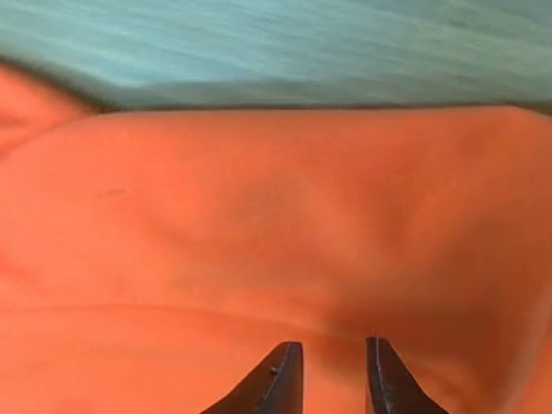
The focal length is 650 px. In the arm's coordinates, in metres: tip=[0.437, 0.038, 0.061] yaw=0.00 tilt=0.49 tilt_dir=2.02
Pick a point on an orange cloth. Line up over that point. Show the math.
Orange cloth: at (59, 274)
Where the gripper would land: (352, 315)
Offset right in the image: about -0.081 m
Offset up in the image: about 0.006 m
Image right, in the arm's axes = (cos(yaw), sin(yaw)) = (cos(0.00), sin(0.00)) = (1.000, 0.000)
Image up, in the arm's axes = (-sin(yaw), cos(yaw)) = (0.000, 1.000)
Move = offset right * image right + offset up * image up = -0.081 * (1.000, 0.000) + 0.006 * (0.000, 1.000) = (-0.081, 0.006) m
Target = tip + move = (0.437, 0.038) + (-0.081, 0.006) = (0.356, 0.044) m
Distance to move = sqrt((-0.081)^2 + 0.006^2) = 0.081 m
Lined up to begin with (within 0.02 m)? 0.081 >= 0.02, so no
